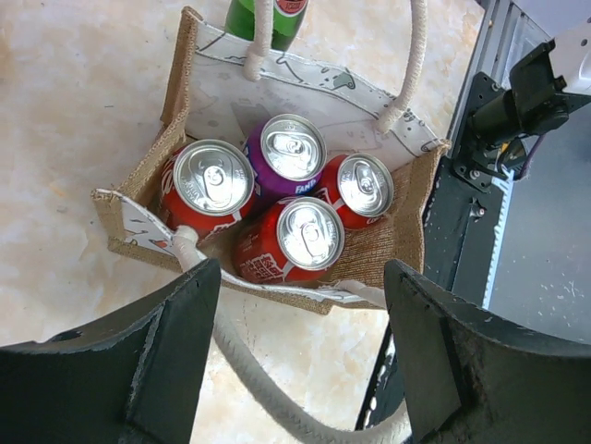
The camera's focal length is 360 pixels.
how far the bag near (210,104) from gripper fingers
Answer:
8.0 inches
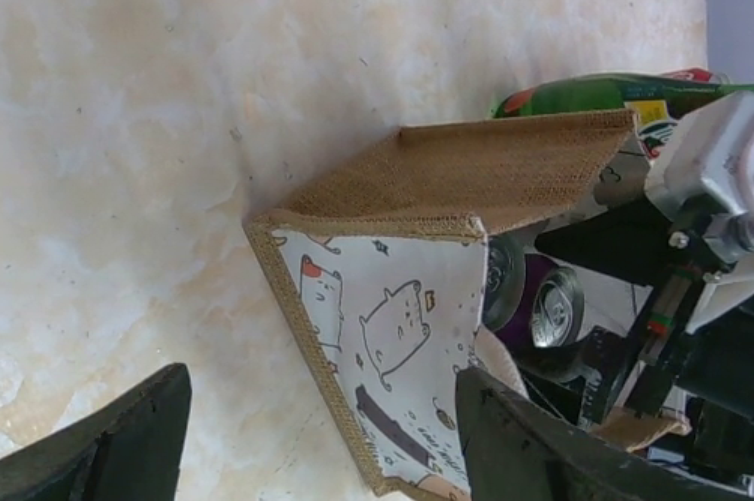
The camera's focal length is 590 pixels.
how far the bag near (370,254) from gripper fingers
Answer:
5.1 inches
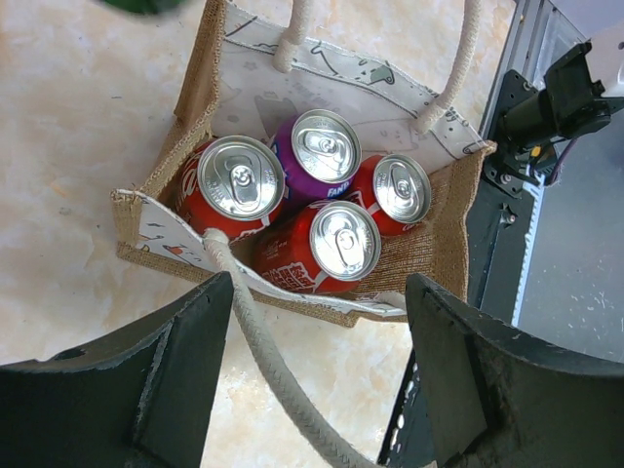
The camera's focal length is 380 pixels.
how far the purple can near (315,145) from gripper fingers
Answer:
5.2 inches
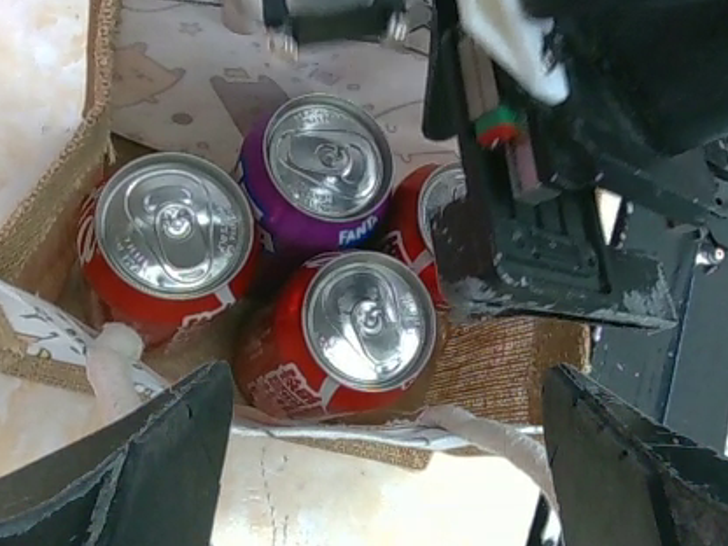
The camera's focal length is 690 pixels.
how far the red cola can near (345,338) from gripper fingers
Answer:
4.1 inches
